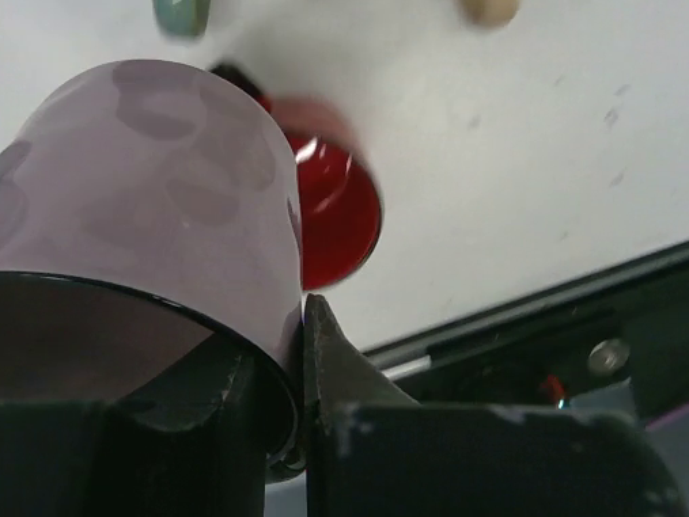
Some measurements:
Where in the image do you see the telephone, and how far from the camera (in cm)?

I can't spot any telephone.

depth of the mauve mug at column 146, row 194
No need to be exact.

Around 10 centimetres.

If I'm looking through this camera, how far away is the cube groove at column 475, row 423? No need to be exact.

I don't see any cube groove in this image.

